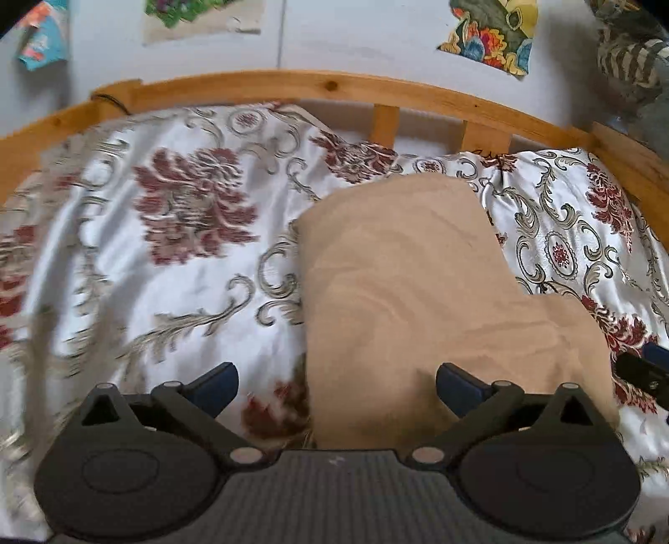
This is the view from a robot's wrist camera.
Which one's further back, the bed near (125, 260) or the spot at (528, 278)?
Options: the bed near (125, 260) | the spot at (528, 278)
the spot at (528, 278)

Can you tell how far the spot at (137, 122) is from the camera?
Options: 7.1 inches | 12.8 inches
12.8 inches

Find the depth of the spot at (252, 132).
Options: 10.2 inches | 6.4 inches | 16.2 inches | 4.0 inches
16.2 inches

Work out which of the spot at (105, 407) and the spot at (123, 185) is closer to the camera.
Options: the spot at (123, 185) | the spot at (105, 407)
the spot at (105, 407)

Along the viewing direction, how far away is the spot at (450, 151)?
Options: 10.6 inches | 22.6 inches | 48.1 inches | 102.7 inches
22.6 inches

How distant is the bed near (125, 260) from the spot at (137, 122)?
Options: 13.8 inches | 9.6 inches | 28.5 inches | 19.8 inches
9.6 inches

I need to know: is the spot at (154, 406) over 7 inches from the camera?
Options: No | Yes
No

